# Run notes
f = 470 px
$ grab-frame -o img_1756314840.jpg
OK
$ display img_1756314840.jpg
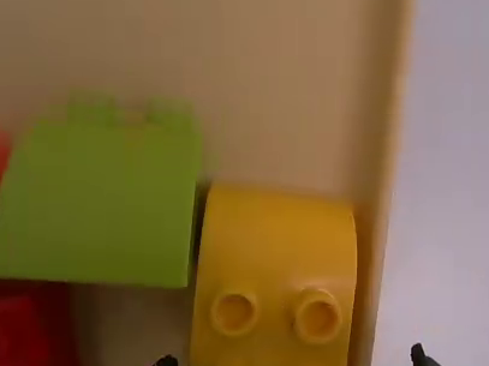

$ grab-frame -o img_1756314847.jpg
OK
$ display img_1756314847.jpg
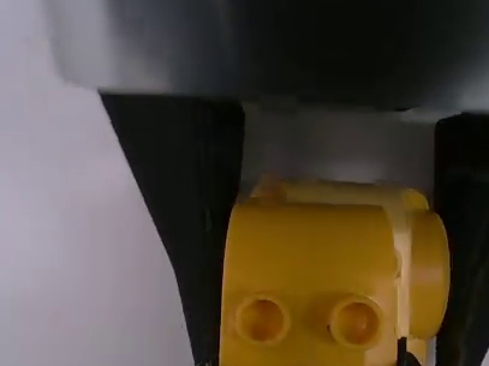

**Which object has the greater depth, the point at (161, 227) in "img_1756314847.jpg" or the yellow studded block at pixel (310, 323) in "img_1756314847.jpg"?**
The point at (161, 227) in "img_1756314847.jpg"

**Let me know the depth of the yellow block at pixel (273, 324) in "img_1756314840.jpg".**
About 0.089 m

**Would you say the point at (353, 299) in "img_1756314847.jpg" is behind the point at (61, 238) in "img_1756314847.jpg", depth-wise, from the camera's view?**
Nope

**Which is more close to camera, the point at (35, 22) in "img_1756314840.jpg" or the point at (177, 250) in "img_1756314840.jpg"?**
The point at (177, 250) in "img_1756314840.jpg"

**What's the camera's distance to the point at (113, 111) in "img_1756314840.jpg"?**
About 0.110 m

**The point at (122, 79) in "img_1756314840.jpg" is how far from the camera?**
About 0.113 m

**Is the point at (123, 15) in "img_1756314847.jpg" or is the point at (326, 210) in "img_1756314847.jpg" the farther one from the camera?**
The point at (326, 210) in "img_1756314847.jpg"

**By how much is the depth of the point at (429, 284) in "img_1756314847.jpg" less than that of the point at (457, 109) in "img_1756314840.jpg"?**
0.020 m

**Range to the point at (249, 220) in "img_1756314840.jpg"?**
About 0.095 m

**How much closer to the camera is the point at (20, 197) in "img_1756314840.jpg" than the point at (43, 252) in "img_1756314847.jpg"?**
0.069 m

